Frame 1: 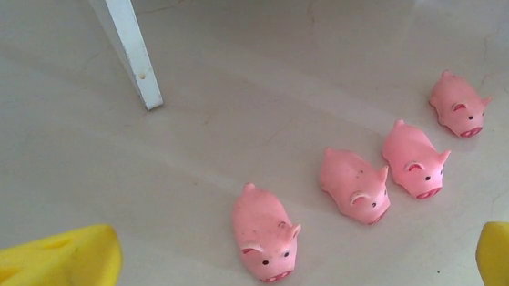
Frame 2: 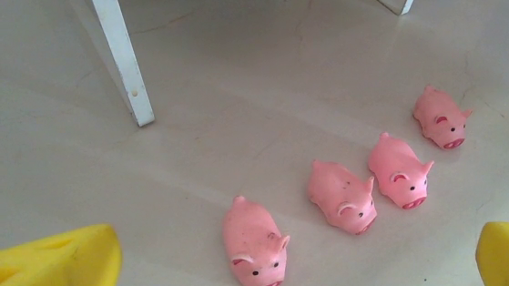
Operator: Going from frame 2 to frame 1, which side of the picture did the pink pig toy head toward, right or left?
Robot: Right
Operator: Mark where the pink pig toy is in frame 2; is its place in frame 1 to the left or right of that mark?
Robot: Right
